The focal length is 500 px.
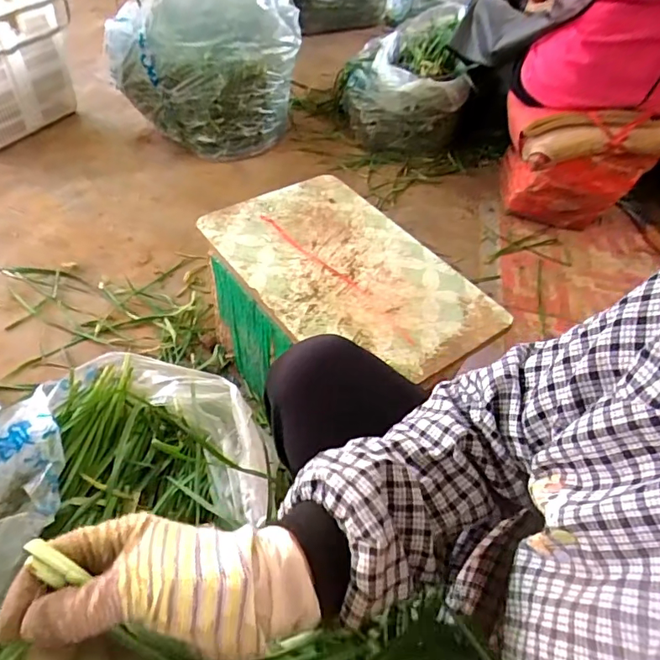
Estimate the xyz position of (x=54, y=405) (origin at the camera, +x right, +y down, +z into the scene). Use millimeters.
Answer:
(-373, 102, 672)

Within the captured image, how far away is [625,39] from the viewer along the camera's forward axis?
1195 mm

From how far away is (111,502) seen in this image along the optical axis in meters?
0.62

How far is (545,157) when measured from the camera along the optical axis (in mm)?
1269

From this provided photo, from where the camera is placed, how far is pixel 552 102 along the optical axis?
1.32 m

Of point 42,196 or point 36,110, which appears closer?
point 42,196

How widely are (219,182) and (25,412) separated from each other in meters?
1.12

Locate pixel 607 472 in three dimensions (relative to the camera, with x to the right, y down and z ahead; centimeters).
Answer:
(14.4, 7.4, 25.8)

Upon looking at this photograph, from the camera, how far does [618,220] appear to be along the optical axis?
1471 mm

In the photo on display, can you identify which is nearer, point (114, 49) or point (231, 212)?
point (231, 212)

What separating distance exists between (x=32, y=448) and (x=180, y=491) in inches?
7.38

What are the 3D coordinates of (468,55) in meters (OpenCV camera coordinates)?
(0.457, -0.909, 1.642)

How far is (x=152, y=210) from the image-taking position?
145.9cm

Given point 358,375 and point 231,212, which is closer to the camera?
point 358,375

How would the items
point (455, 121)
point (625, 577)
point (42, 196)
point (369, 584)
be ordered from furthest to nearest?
point (455, 121) → point (42, 196) → point (369, 584) → point (625, 577)

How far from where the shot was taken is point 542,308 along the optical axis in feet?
4.03

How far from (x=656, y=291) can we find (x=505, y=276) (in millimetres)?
1083

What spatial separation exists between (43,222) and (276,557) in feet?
4.63

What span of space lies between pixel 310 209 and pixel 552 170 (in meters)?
0.82

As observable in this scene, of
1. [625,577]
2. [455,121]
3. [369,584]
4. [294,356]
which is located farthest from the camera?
[455,121]

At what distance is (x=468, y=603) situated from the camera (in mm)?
393

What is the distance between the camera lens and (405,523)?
0.31 meters

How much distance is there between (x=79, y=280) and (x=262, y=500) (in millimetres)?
856
